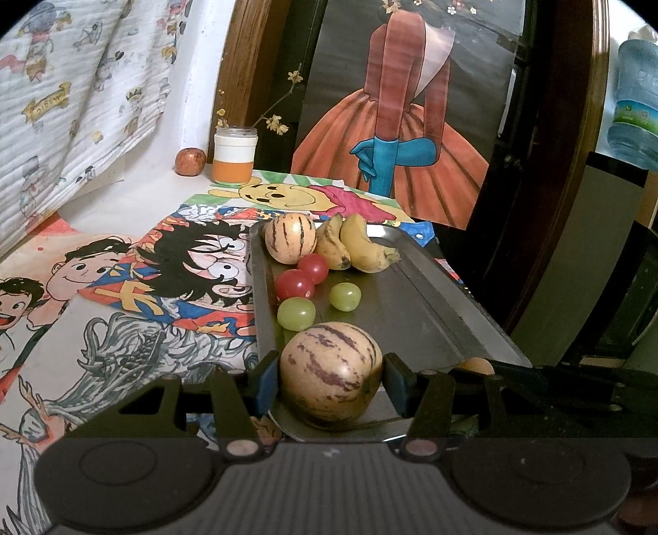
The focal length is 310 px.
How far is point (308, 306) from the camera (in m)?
0.217
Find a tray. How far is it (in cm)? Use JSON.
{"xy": [414, 309], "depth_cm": 26.9}
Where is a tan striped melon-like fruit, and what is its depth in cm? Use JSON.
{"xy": [291, 238], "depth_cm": 27.7}
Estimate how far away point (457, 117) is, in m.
0.744
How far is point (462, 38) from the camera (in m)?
0.609
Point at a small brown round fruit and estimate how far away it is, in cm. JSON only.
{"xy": [190, 160], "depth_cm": 51.4}
